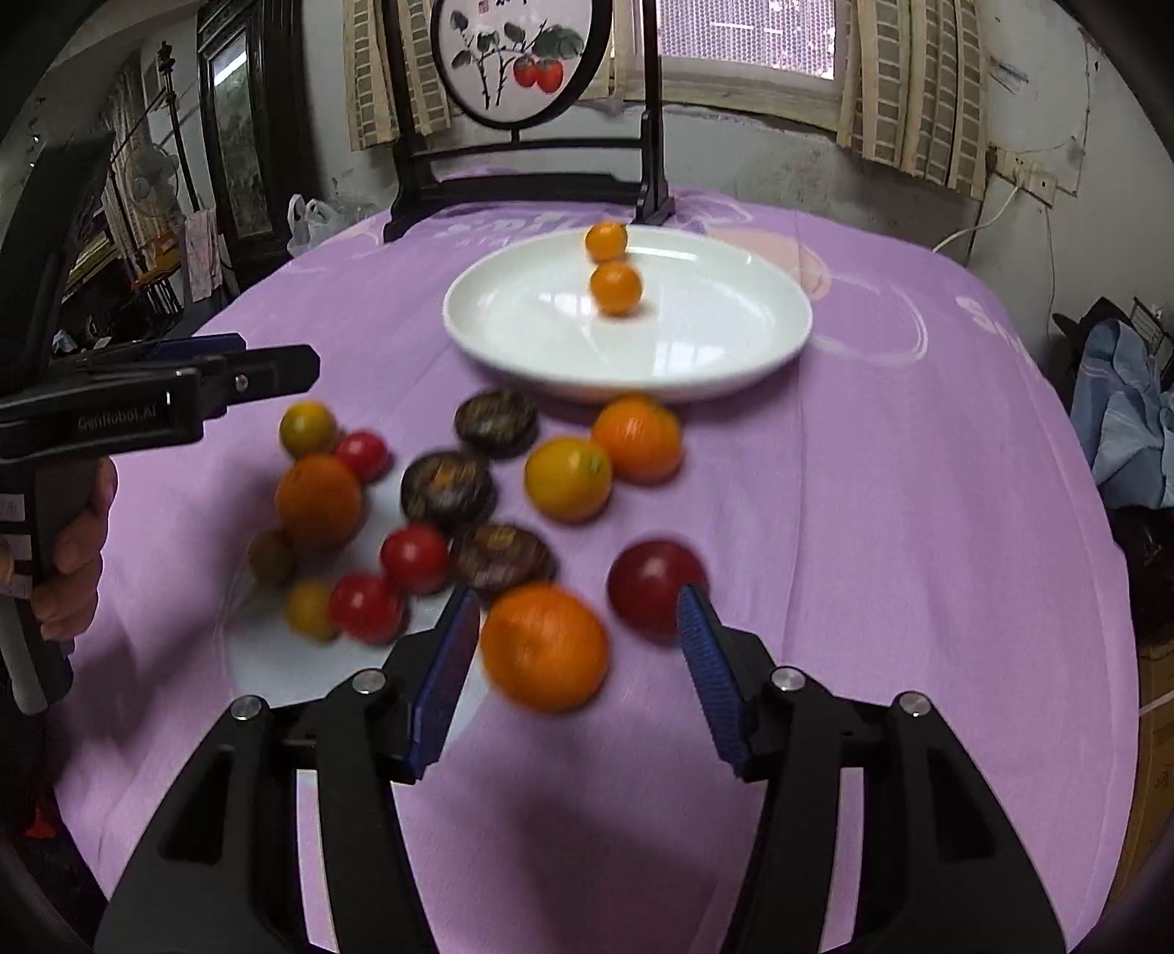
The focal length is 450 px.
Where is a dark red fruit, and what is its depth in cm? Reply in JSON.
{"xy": [650, 574], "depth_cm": 15.0}
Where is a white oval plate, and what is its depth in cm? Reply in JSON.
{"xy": [719, 316], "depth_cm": 30.6}
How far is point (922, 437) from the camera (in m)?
0.22
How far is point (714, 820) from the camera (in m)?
0.12
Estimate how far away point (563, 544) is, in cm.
19.7
